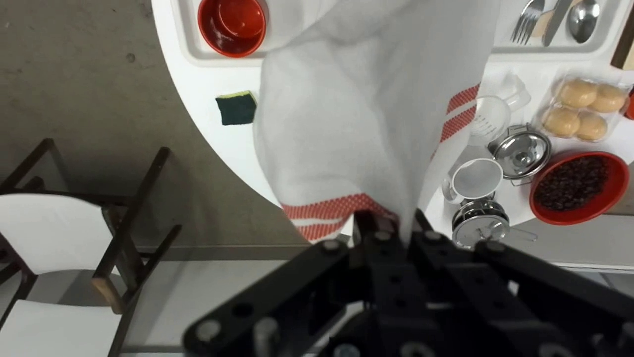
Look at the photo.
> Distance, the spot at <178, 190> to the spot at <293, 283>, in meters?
Roughly 1.688 meters.
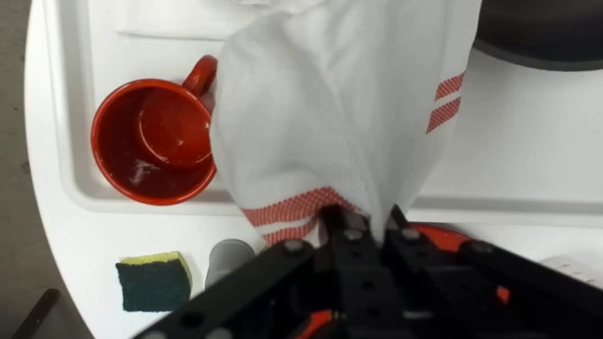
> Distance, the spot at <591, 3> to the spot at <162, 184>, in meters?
Roughly 0.367 meters.
